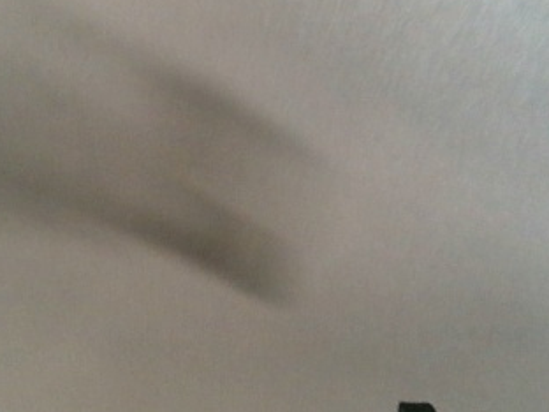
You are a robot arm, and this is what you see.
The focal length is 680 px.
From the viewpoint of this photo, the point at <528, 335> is 206 mm away.
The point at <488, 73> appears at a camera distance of 163 mm.
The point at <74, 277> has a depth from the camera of 179 mm.
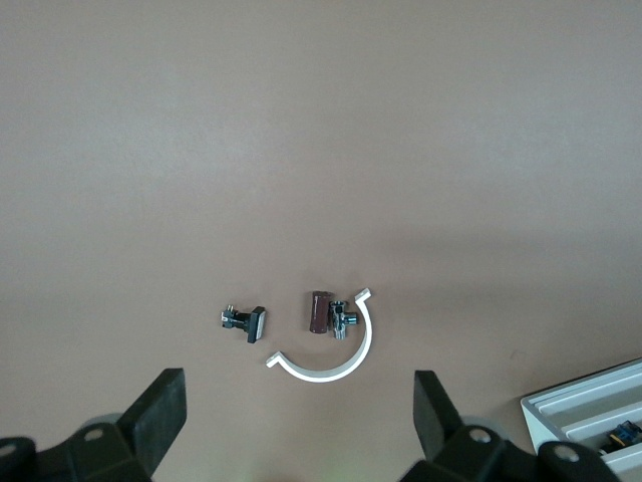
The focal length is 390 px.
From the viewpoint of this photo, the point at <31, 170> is 574 mm away.
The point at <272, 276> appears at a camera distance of 610 mm.
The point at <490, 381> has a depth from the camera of 648 mm.
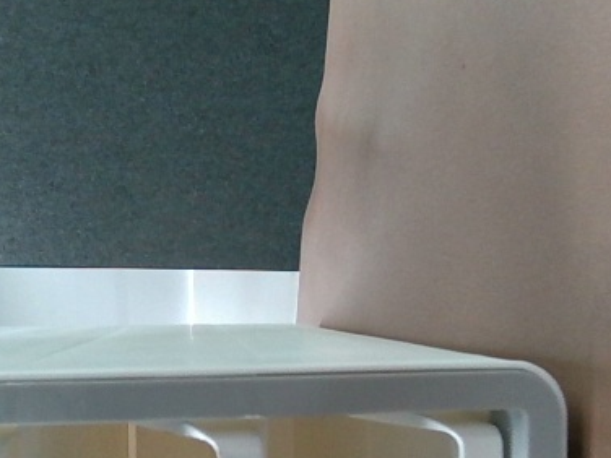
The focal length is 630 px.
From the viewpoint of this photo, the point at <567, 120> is 189 mm away.
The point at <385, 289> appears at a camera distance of 348 mm.
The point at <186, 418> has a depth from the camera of 147 mm.
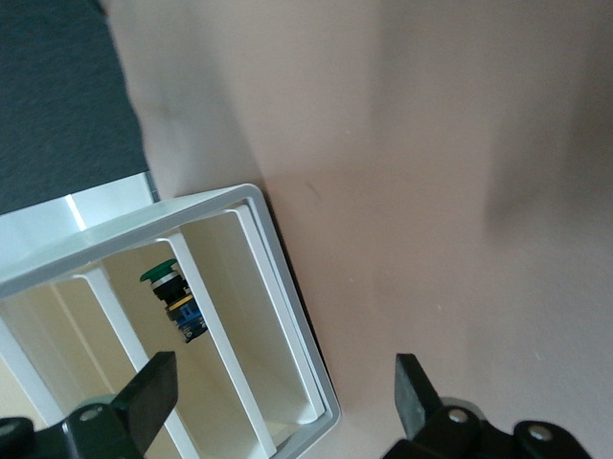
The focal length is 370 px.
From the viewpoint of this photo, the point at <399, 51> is 178 mm away.
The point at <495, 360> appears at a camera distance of 205 mm.
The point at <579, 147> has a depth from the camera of 134 mm.
